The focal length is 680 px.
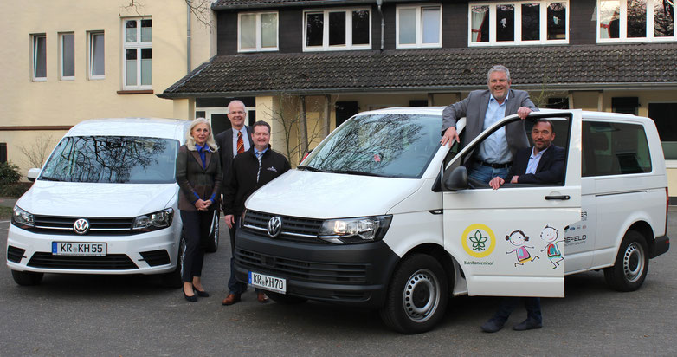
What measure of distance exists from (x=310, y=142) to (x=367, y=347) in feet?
51.0

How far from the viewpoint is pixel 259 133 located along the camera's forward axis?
6.70 m

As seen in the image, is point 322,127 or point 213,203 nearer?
point 213,203

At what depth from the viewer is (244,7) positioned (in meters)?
21.4

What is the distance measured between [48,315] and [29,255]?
883 millimetres

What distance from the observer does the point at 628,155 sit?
7254 millimetres

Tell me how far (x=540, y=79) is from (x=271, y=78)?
7.59m

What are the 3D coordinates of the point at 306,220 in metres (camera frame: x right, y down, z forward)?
(-0.25, 0.34, 5.42)

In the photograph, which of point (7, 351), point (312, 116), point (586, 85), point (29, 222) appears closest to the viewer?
point (7, 351)

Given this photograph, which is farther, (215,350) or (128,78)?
(128,78)

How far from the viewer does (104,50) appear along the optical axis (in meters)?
22.7

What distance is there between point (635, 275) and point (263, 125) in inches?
172

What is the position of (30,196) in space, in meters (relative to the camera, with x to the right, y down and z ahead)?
(-3.32, 0.19, 7.33)

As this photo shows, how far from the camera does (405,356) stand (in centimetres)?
507

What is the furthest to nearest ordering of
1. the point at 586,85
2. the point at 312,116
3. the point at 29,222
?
1. the point at 312,116
2. the point at 586,85
3. the point at 29,222

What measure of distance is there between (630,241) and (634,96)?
44.0 feet

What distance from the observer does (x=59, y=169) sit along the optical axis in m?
7.94

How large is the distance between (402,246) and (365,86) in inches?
544

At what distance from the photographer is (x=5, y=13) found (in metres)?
23.4

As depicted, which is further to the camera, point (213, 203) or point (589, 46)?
point (589, 46)

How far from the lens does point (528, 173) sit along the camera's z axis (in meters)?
5.92

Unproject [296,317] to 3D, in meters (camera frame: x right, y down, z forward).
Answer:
(-0.39, 1.29, 6.29)

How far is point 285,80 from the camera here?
19.7m
